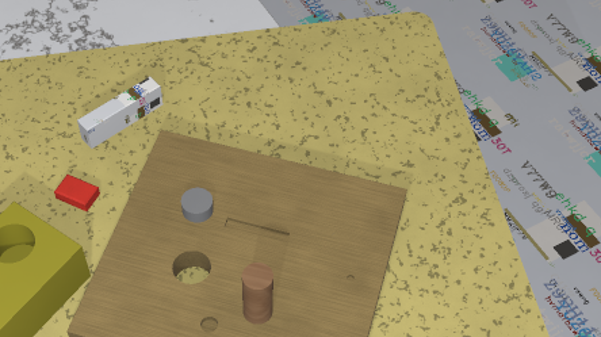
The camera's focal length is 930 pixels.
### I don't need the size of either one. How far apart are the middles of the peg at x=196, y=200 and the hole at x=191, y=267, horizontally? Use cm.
approximately 5.3 cm

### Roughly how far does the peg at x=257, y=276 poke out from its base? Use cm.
approximately 5.1 cm

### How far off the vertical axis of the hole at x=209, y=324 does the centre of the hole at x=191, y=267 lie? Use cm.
approximately 5.1 cm

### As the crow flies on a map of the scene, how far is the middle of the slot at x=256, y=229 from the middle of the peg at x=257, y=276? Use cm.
approximately 7.2 cm

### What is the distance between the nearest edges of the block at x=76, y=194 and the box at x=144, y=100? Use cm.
approximately 3.8 cm

